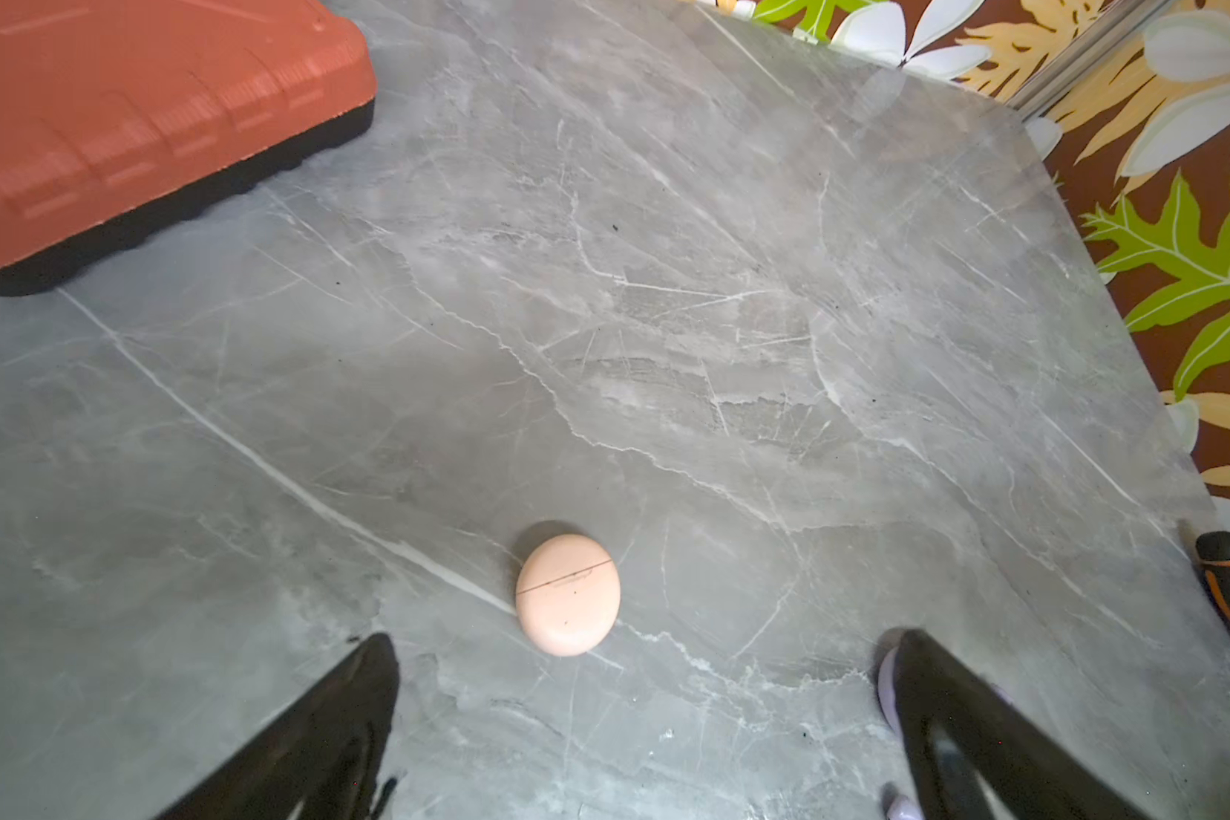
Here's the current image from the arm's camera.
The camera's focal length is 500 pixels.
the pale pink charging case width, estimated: 48 millimeters
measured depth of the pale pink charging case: 233 millimeters
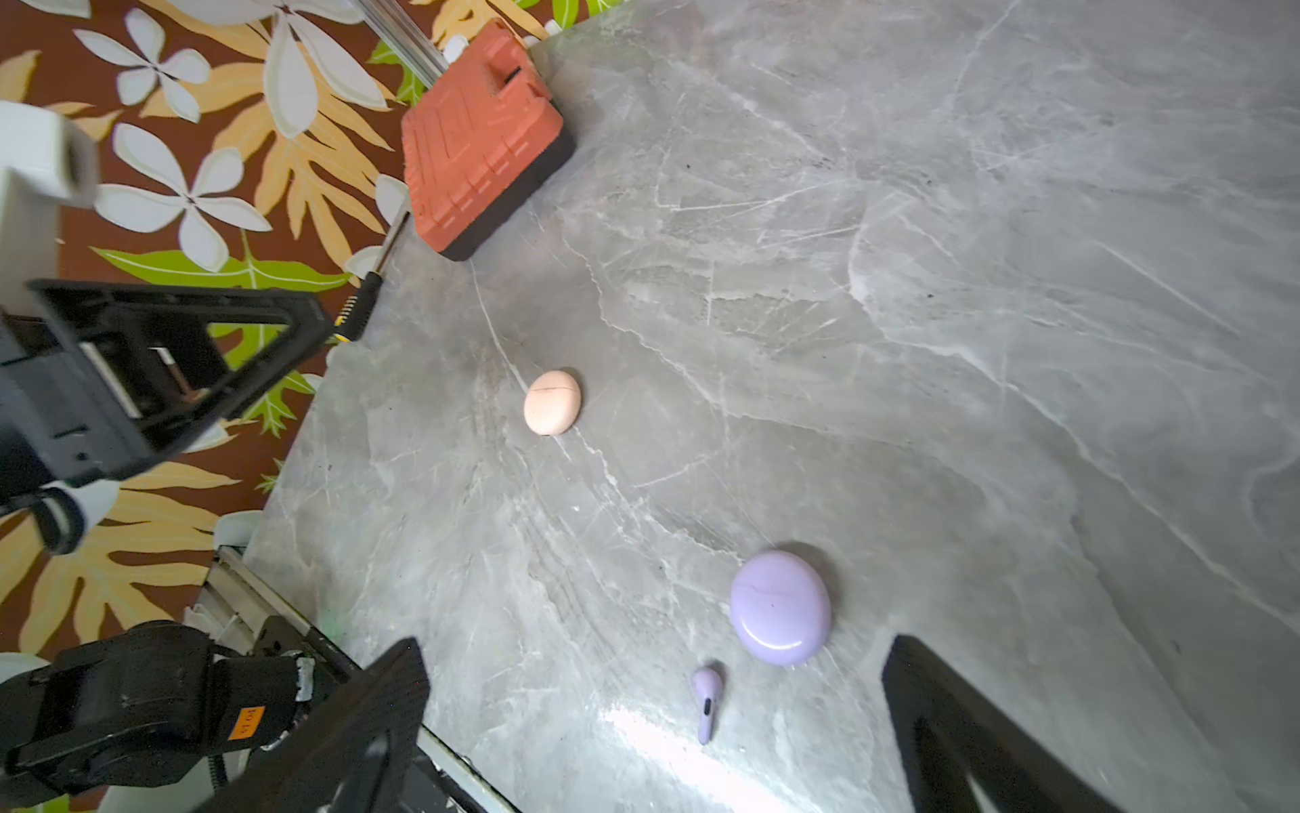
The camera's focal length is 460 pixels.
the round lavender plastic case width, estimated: 48 millimeters
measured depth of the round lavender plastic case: 224 millimeters
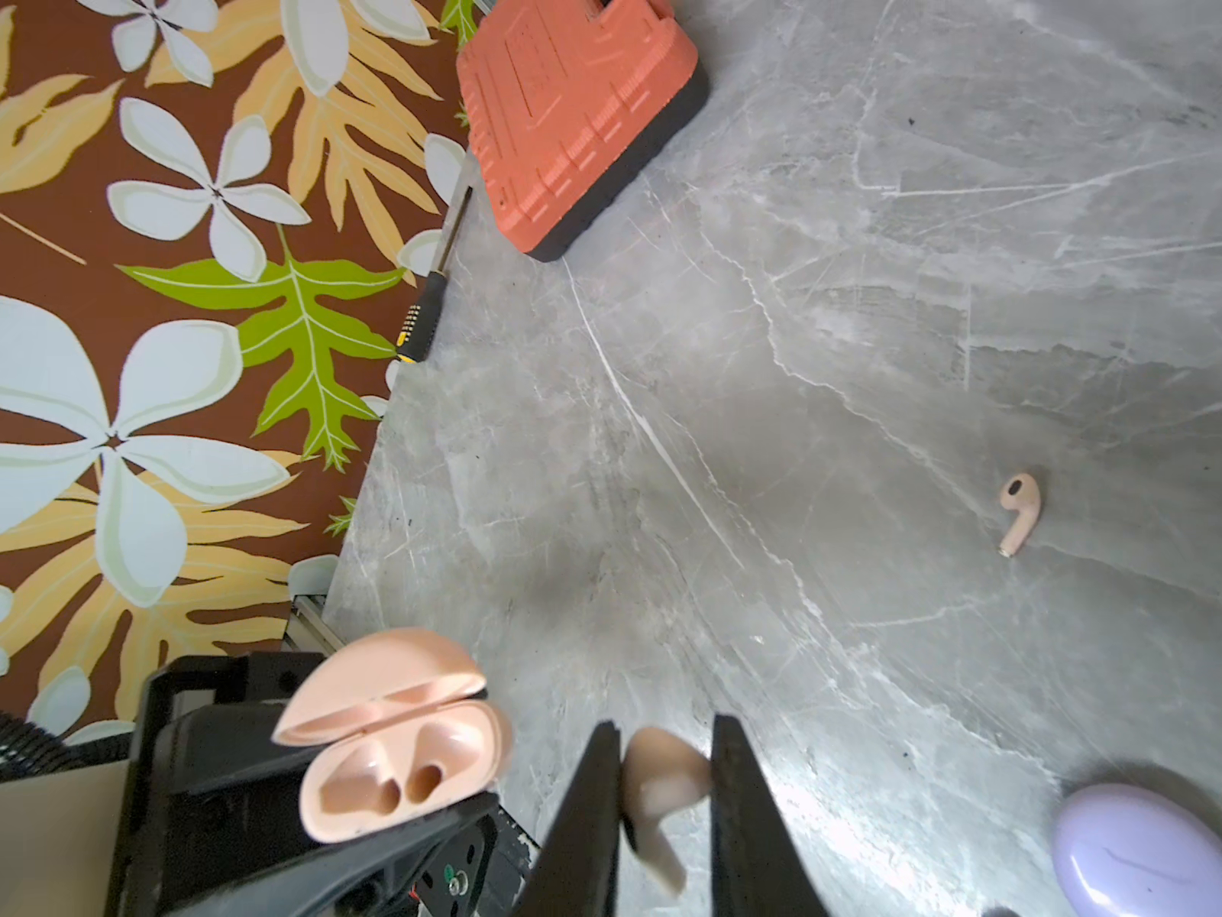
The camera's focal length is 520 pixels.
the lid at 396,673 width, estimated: 20 millimeters
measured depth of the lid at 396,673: 123 millimeters
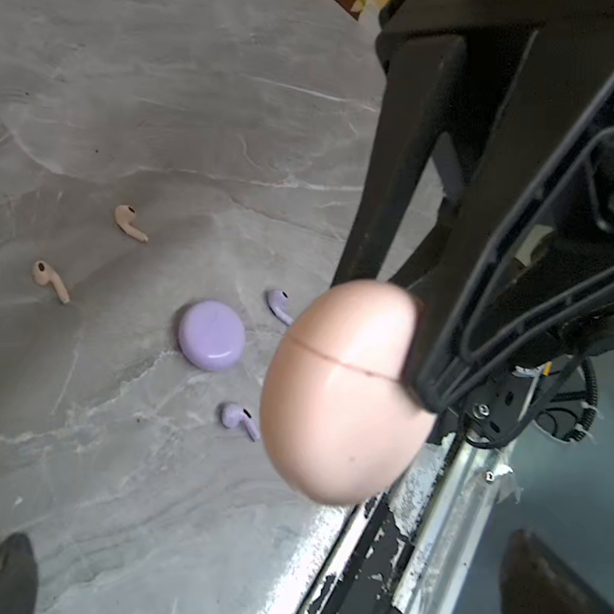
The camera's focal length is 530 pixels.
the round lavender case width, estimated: 47 millimeters
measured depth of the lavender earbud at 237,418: 367 millimeters
